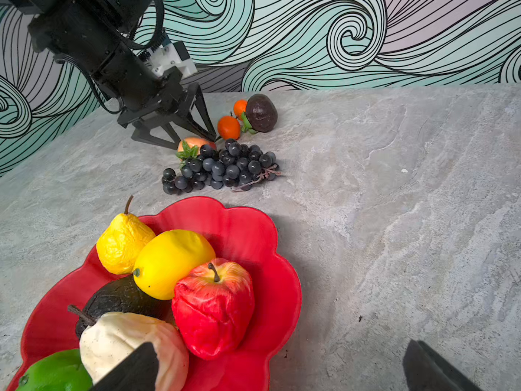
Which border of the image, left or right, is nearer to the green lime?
Left

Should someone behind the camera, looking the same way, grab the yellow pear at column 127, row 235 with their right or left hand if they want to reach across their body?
Right

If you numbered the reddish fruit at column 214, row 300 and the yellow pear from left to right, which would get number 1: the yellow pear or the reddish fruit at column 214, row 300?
The yellow pear

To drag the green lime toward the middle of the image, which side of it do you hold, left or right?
Right

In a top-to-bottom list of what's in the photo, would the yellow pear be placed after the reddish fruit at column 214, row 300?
No

